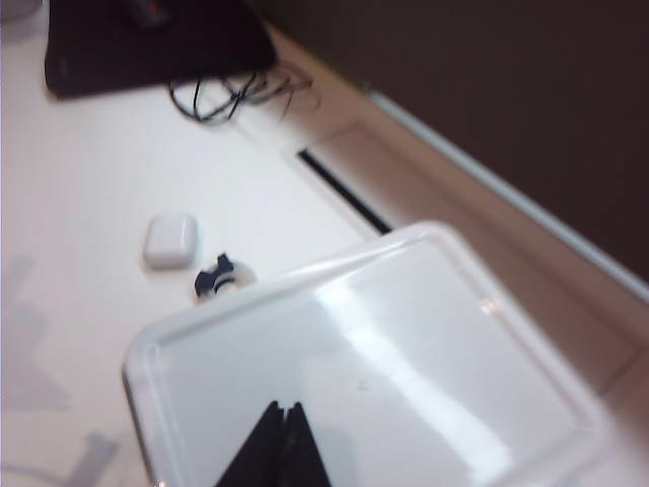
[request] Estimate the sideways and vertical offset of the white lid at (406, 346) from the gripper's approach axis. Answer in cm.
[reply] 4.0 cm right, 6.1 cm down
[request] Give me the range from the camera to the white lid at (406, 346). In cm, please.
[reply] Roughly 20.0 cm
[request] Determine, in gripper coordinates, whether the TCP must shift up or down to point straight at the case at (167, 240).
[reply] Down
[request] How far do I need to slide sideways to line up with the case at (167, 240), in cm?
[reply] 14.1 cm left
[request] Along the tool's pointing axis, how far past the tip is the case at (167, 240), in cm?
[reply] Roughly 28.4 cm
